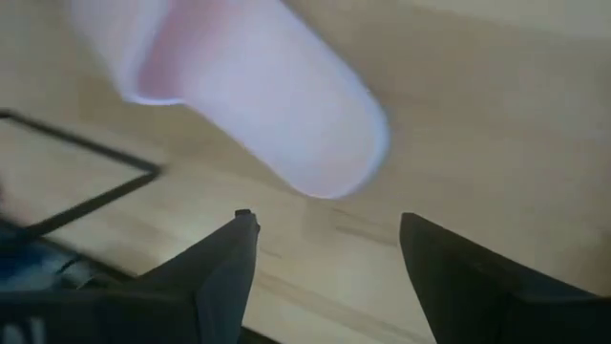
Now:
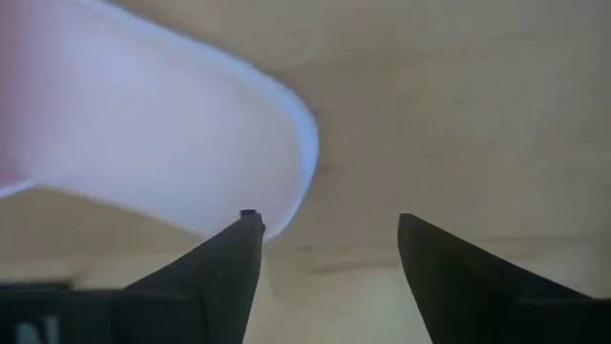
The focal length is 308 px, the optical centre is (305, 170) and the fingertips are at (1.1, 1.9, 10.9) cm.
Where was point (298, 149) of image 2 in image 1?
[369, 149]
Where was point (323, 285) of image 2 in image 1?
[340, 244]
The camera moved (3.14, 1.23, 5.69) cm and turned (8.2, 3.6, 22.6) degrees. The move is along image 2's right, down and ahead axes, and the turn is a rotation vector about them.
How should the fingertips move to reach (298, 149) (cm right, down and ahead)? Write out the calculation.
Match in image 1: (369, 149)
Lens distortion: small
Corrected for the turn = (369, 149) rotated by (-8.2, -3.6, -22.6) degrees = (345, 173)
Shift in x = 345 - 298 = 47 px
Pixels from centre = 345 - 305 = 40 px
Depth = (focal length * move right - pixels from centre * move ahead) / shift = (308 * 3.14 - 40 * 5.69) / 47 = (967.12 - 227.6) / 47 = 739.52 / 47 = 15.7 cm
Right of the camera = (x - centre x) * depth / focal length = (298 - 305) * 15.7 / 308 = -0.4 cm
Down from the camera = (y - centre y) * depth / focal length = (149 - 170) * 15.7 / 308 = -1.1 cm
Offset = (right, down, depth) - fingertips = (-0.4, -1.1, 15.7) - (1.1, 1.9, 10.9) = (-1.5, -3.0, 4.8) cm
Would closing now pinch that exact spot? no
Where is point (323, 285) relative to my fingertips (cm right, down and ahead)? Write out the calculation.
Match in image 1: (340, 244)
Lens distortion: small
Corrected for the turn = (340, 244) rotated by (-8.2, -3.6, -22.6) degrees = (357, 274)
Shift in x = 357 - 323 = 34 px
Pixels from centre = 357 - 305 = 52 px
Depth = (focal length * move right - pixels from centre * move ahead) / shift = (308 * 3.14 - 52 * 5.69) / 34 = (967.12 - 295.88) / 34 = 671.24 / 34 = 19.7 cm
Right of the camera = (x - centre x) * depth / focal length = (323 - 305) * 19.7 / 308 = 1.2 cm
Down from the camera = (y - centre y) * depth / focal length = (285 - 170) * 19.7 / 308 = 7.4 cm
Offset = (right, down, depth) - fingertips = (1.2, 7.4, 19.7) - (1.1, 1.9, 10.9) = (0.1, 5.5, 8.8) cm
Would closing now pinch that exact spot? no
